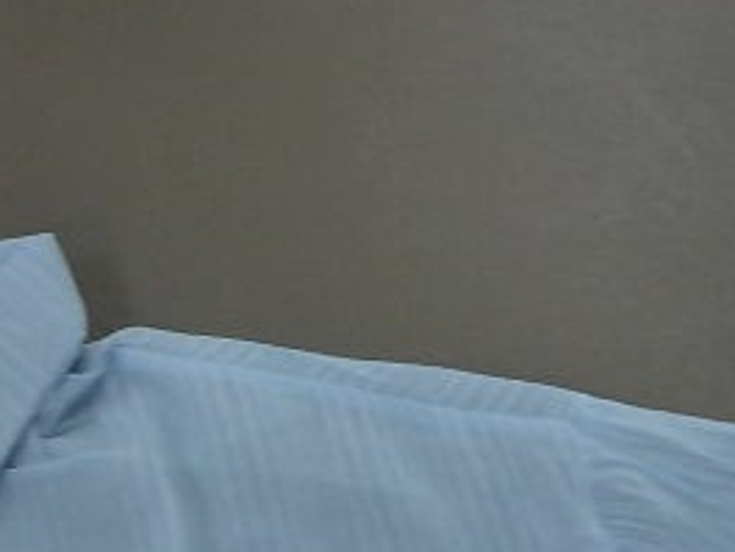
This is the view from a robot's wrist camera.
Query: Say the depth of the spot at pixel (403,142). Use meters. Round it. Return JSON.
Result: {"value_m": 0.44}
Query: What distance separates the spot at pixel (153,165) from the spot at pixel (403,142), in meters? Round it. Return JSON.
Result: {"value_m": 0.09}
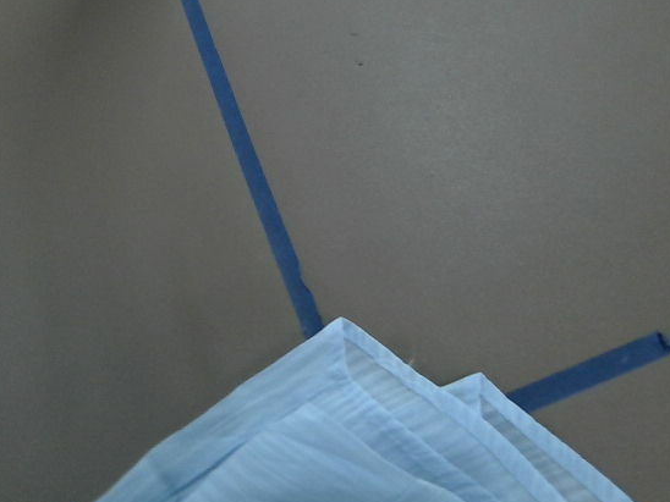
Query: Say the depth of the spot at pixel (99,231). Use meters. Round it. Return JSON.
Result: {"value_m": 0.29}
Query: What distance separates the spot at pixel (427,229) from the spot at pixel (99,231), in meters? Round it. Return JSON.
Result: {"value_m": 0.17}
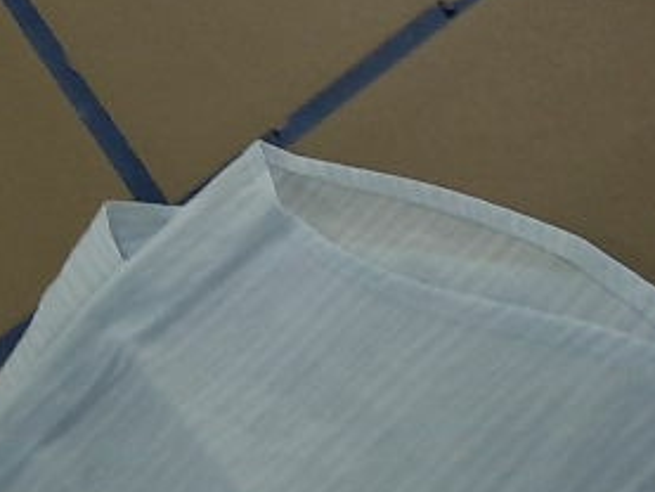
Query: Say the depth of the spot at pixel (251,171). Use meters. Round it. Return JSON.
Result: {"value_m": 0.38}
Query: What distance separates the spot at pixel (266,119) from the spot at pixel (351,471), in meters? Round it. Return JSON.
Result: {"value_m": 0.13}
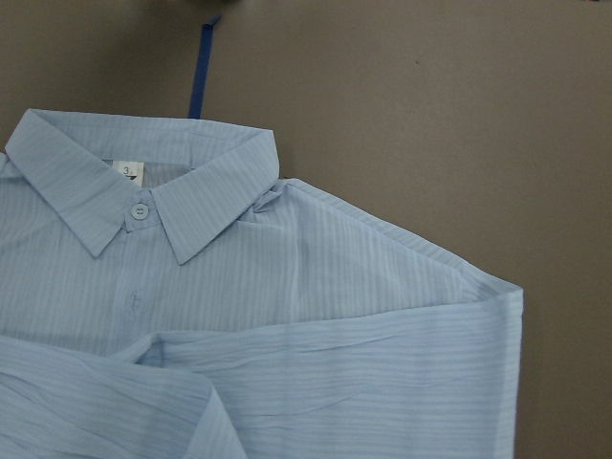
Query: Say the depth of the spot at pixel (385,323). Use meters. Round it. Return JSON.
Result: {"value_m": 0.32}
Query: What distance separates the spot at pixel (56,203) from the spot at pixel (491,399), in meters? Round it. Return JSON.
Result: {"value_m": 0.35}
